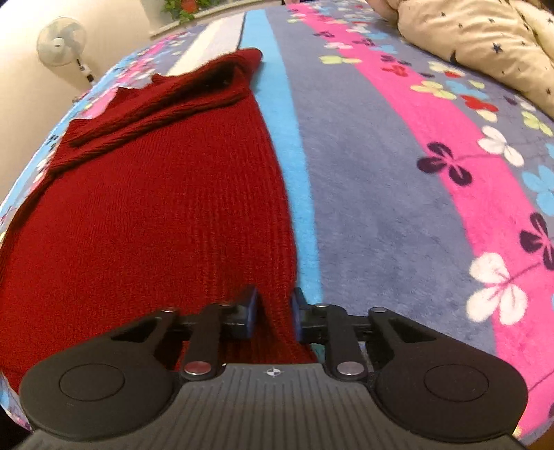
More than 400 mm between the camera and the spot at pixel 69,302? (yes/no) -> no
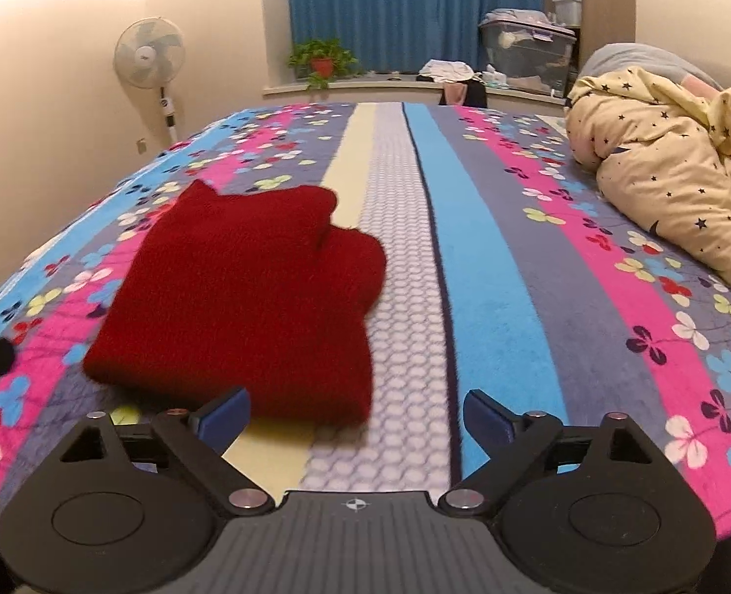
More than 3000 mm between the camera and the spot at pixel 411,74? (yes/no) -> no
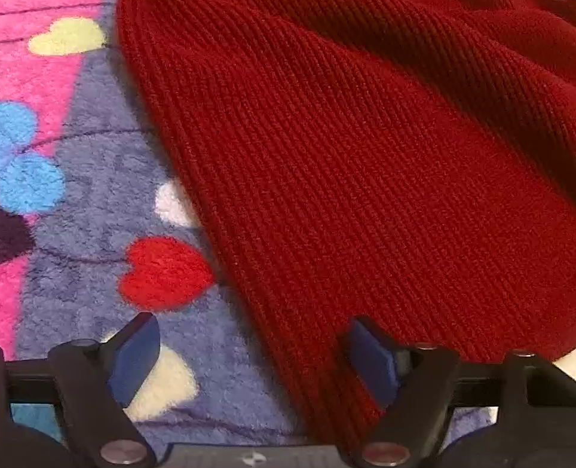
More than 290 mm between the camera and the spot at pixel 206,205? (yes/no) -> no
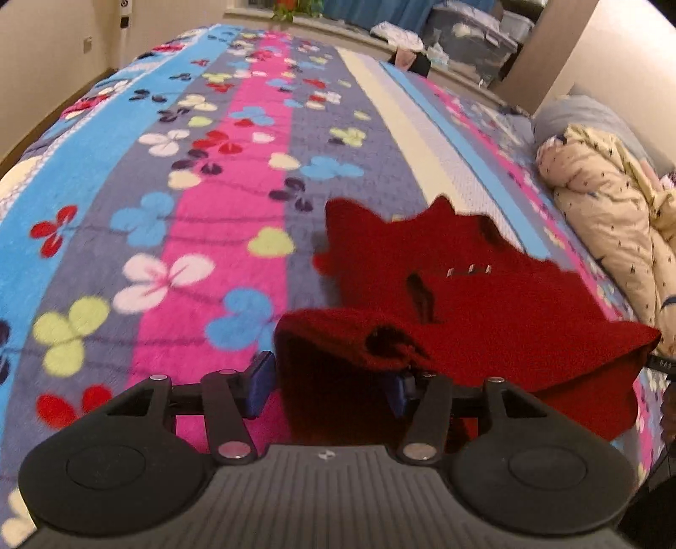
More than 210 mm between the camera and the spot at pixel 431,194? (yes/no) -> yes
